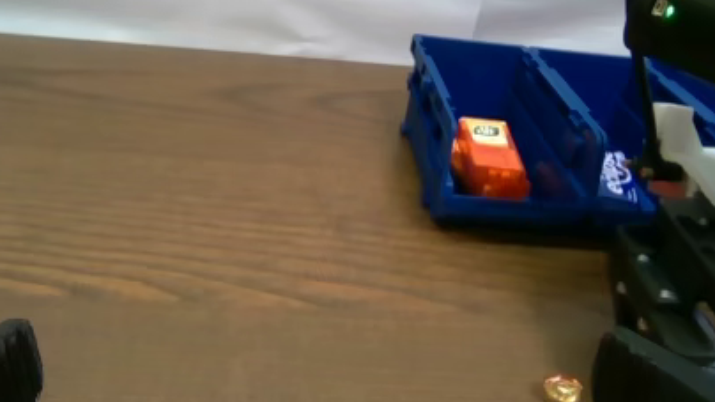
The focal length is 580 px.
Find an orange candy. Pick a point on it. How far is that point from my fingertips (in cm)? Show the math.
Where the fingertips would meet: at (305, 361), depth ≈ 9.6 cm
Orange candy: at (489, 160), depth ≈ 39.1 cm
Ahead = object depth - fingertip depth = 39.1 - 9.6 = 29.5 cm
Right of the fingertips ≈ 12.6 cm
Down from the fingertips ≈ -2.8 cm
Distance = sqrt(ahead^2 + right^2 + down^2) = sqrt(29.5^2 + 12.6^2 + (-2.8)^2) = 32.2 cm
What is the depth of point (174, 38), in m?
0.61
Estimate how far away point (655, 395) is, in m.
0.07
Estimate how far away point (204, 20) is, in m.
0.60
